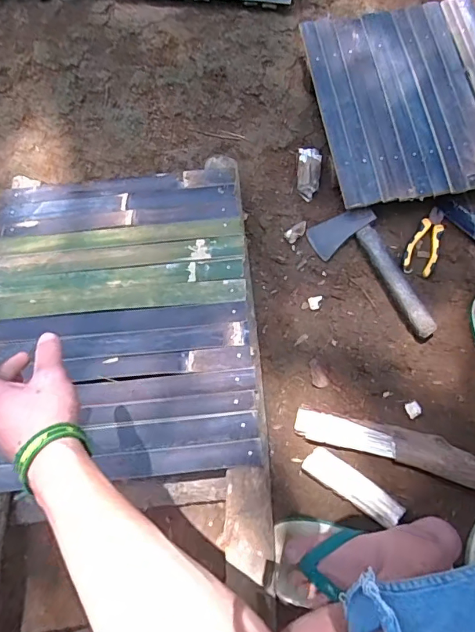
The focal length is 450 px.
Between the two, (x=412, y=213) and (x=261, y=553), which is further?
(x=412, y=213)

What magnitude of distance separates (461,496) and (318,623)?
0.369 metres

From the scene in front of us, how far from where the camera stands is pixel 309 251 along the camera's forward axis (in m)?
0.784

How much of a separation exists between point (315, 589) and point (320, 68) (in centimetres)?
84.0

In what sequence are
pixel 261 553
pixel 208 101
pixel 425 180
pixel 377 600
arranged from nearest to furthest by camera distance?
pixel 377 600
pixel 261 553
pixel 425 180
pixel 208 101

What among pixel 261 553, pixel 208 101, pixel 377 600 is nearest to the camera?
pixel 377 600

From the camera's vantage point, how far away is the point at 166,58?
0.892m

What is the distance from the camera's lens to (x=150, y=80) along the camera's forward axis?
890mm

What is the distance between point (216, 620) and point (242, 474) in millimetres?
343

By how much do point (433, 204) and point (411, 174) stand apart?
71 millimetres

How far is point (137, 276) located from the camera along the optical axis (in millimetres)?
714

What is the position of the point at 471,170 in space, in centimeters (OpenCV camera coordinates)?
(39.9, -25.0, 70.0)

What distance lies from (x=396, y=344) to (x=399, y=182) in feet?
0.910

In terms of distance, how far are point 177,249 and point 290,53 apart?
0.516 meters

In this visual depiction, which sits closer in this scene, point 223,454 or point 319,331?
point 223,454

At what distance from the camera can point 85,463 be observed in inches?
14.73

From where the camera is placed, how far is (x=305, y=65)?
82.5cm

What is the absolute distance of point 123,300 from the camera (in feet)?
2.313

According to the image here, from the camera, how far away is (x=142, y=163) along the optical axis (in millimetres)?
859

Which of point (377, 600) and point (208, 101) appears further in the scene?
point (208, 101)

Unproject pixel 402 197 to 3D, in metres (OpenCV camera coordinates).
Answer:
(0.281, -0.205, 0.715)

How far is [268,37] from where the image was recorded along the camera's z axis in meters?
0.885

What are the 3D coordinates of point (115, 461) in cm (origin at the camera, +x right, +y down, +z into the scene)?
(-15.5, 18.4, 64.3)
